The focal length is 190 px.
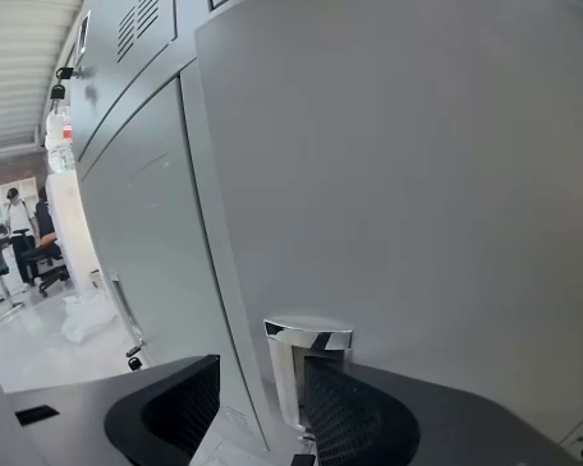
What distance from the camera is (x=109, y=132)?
0.428 ft

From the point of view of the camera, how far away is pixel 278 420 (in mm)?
129

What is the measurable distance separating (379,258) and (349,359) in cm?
5.9

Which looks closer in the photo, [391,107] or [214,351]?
[391,107]

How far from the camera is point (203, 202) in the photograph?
104mm

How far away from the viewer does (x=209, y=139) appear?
94 millimetres

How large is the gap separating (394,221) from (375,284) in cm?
2.6

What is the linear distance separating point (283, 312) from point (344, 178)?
7.3 cm

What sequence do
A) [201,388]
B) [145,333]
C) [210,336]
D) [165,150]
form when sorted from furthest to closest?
[145,333] > [210,336] > [165,150] > [201,388]

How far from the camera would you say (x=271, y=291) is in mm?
100

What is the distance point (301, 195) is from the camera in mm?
83

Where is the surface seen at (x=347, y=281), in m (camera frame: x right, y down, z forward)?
(0.024, 0.021, 0.081)

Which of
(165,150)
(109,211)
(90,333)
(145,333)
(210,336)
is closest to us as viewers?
(165,150)

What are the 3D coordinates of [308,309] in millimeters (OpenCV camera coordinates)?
(9, 38, 92)

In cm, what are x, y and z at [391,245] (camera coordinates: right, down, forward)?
(3.9, 0.4, 7.3)

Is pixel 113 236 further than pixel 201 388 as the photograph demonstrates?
Yes

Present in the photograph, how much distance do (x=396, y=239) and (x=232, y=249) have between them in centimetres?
8.1

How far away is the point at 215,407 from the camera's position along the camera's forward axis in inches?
2.70

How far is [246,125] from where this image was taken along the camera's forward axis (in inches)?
3.32

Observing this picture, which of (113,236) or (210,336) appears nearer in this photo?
(210,336)

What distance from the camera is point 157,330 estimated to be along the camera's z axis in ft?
0.598

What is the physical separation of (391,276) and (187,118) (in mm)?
132

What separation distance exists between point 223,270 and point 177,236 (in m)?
0.045
